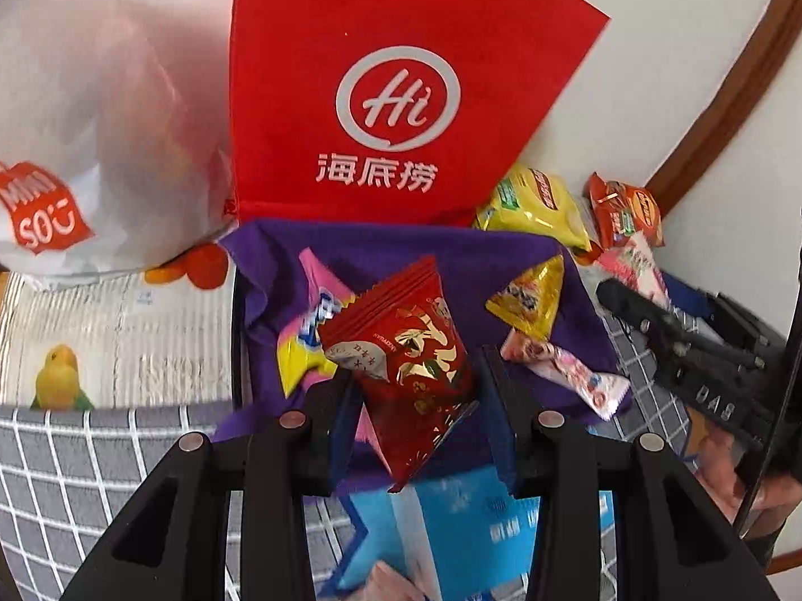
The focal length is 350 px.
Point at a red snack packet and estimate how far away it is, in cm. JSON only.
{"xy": [402, 348], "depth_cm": 10.0}
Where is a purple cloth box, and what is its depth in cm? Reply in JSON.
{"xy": [477, 262], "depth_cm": 35.0}
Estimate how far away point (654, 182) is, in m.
0.556
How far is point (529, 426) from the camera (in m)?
0.073
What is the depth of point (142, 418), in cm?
16.4
